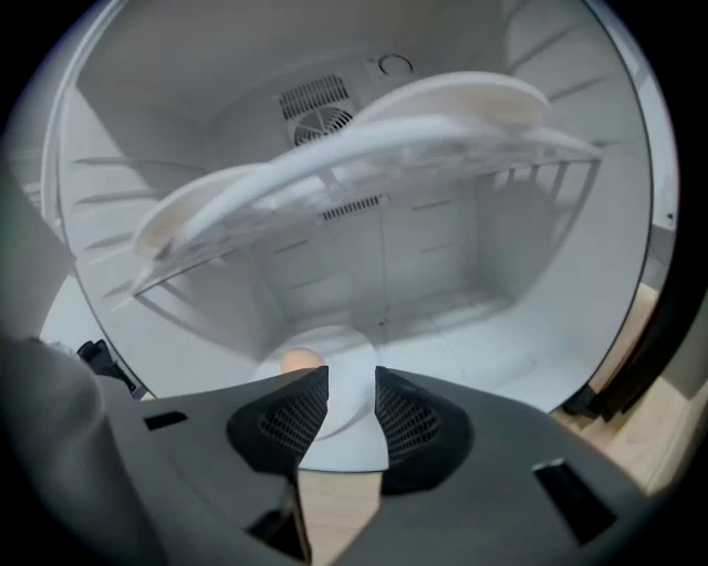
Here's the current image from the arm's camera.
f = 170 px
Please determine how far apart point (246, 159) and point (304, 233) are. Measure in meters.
approx. 0.139 m
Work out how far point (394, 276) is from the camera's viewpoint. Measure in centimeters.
approx. 24.1 cm
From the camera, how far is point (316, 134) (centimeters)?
approx. 16.6 cm
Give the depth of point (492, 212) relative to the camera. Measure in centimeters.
approx. 16.0 cm
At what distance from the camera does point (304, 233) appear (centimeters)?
approx. 22.3 cm
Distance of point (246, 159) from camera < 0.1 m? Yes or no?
no
